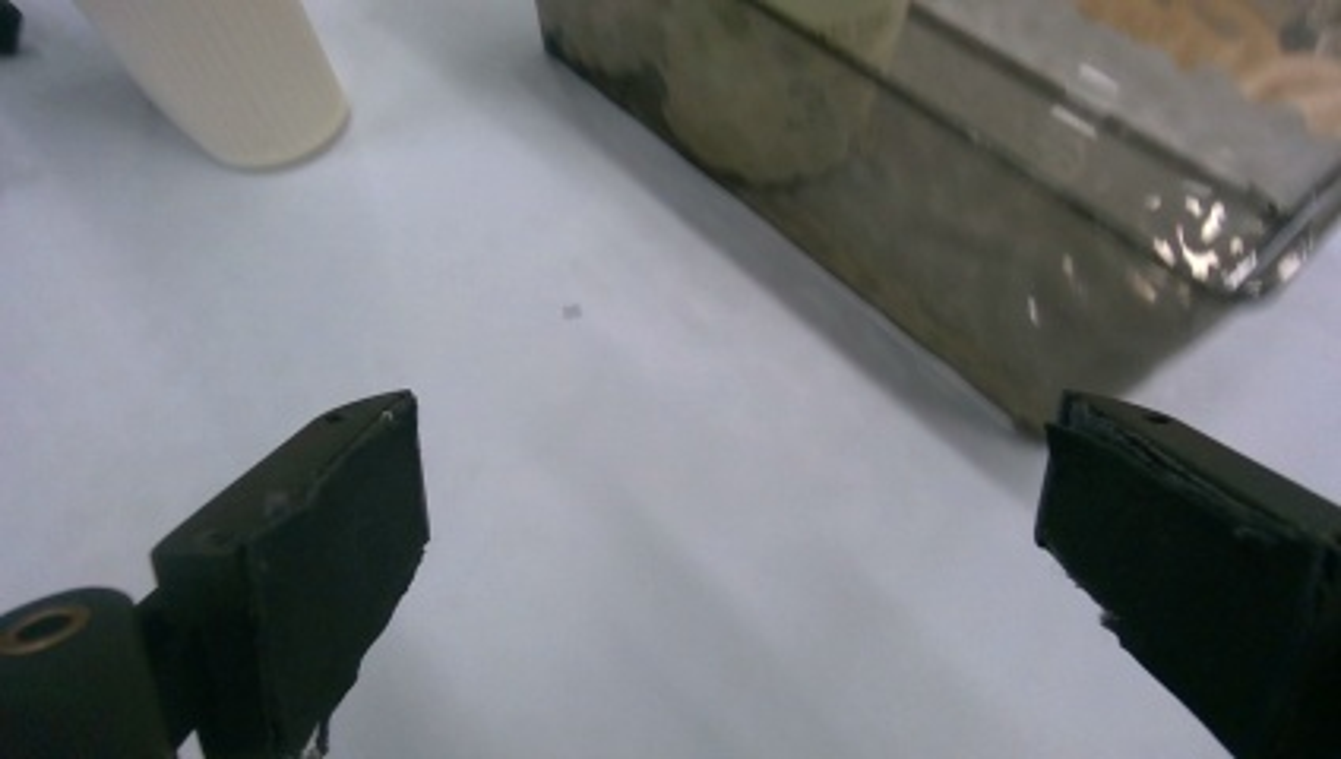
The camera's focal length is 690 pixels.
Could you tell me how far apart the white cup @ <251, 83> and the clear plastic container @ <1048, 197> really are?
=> The distance is about 24.7 centimeters.
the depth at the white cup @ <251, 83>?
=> That's 23.2 centimeters.
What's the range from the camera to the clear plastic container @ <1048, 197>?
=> It's about 15.0 centimeters away.
